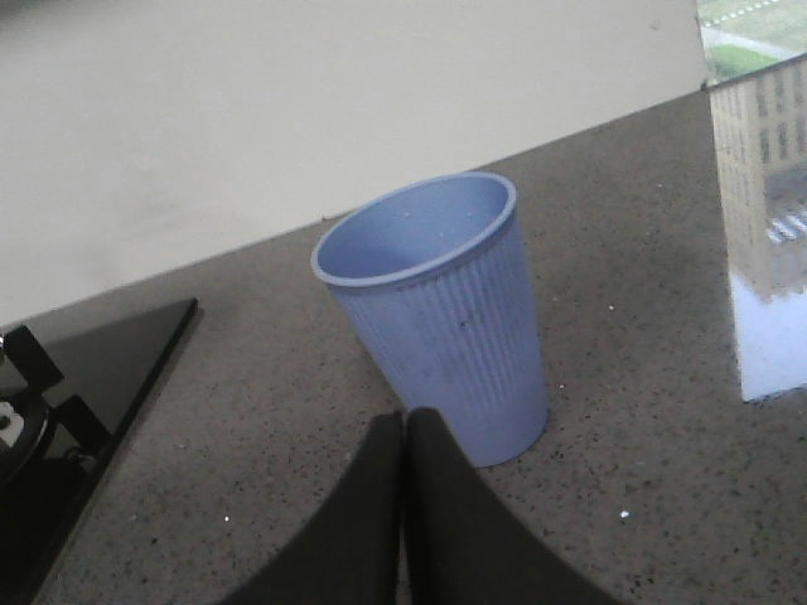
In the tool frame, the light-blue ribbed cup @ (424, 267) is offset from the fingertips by 1 centimeter to the right, 1 centimeter up and 9 centimeters forward.
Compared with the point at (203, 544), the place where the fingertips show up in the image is higher.
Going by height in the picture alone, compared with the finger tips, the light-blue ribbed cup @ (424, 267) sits higher.
